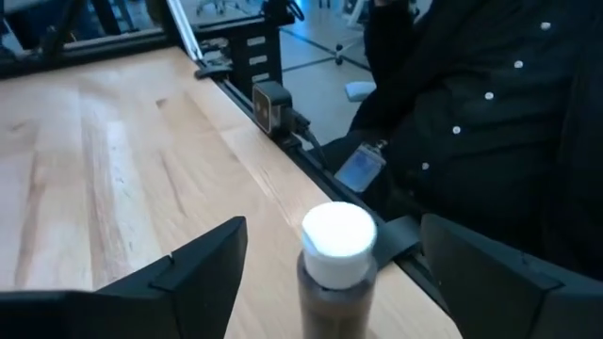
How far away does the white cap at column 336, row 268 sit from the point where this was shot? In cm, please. 10.9
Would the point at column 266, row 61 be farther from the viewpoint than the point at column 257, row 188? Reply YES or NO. YES
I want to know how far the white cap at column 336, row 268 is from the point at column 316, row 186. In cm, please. 17.8
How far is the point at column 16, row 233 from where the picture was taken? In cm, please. 25.1
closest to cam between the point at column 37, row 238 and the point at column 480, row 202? point at column 37, row 238
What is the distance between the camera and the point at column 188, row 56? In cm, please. 57.9
